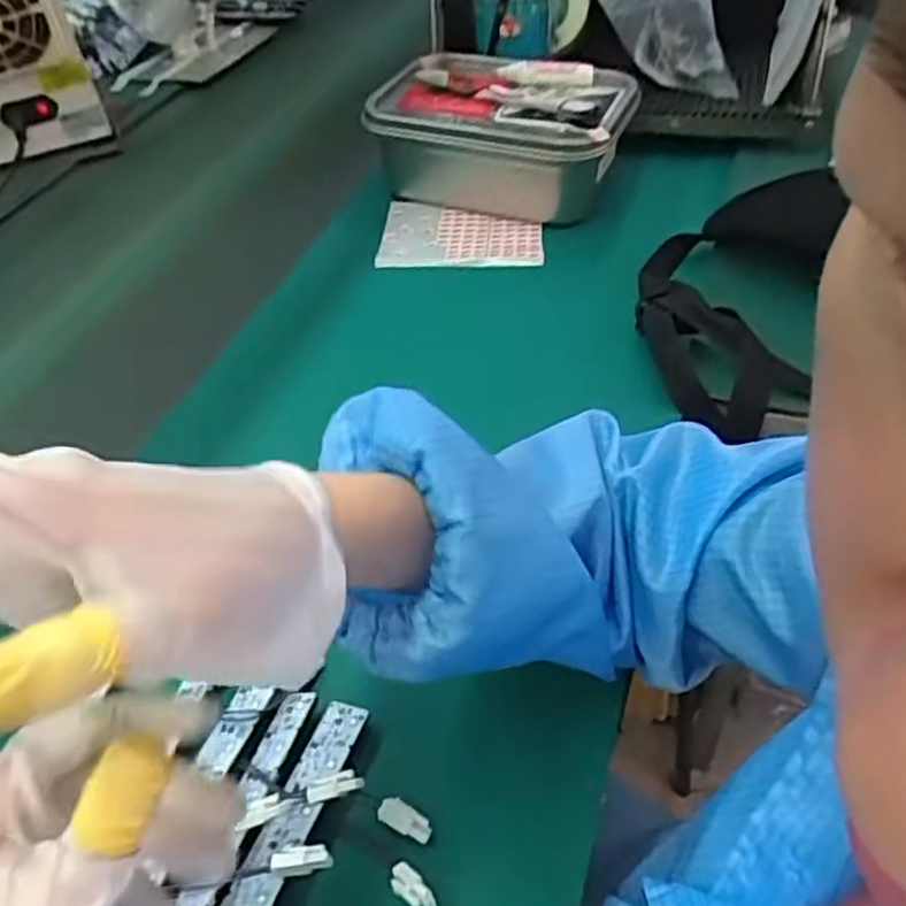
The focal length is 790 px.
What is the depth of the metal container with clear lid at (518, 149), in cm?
77.9
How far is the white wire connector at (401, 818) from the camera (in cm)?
37.3
